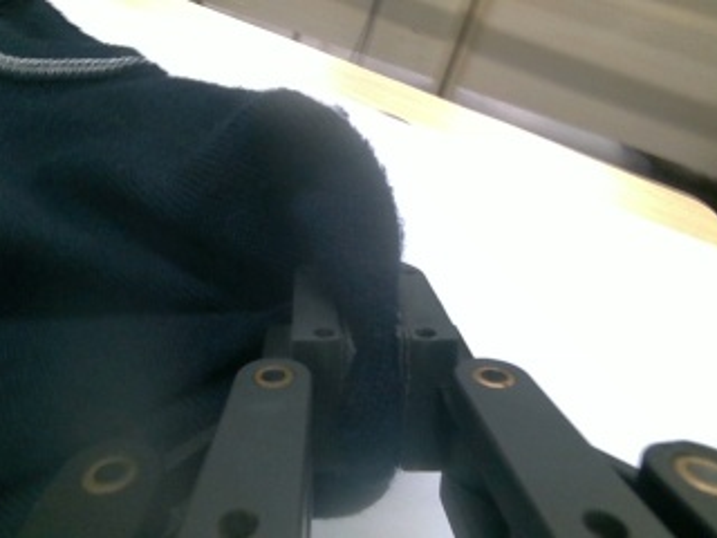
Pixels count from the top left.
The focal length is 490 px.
[request] Please identify which of the spot at pixel x=146, y=88 and the spot at pixel x=644, y=54 is nearest the camera.
[reply] the spot at pixel x=146, y=88
[request] The spot at pixel x=86, y=303 — depth? Answer in millimetres.
[reply] 112 millimetres
[request] How much further from the camera does the spot at pixel x=330, y=59 appear to be than the spot at pixel x=684, y=274? Answer in millimetres.
[reply] 143 millimetres
[request] What is the direct line distance between the spot at pixel x=684, y=274 and the spot at pixel x=86, y=303? Answer in millimetres.
[reply] 306 millimetres
[request] How far from the camera would you say the spot at pixel x=453, y=28 is? Answer in millimetres.
[reply] 1344 millimetres
[request] What's the range from the camera to the spot at pixel x=63, y=155? Answer in millimetres.
[reply] 141 millimetres
[request] Tell me how far it is between the spot at pixel x=146, y=88 and the spot at pixel x=644, y=54. Answer in millimetres.
[reply] 1441 millimetres
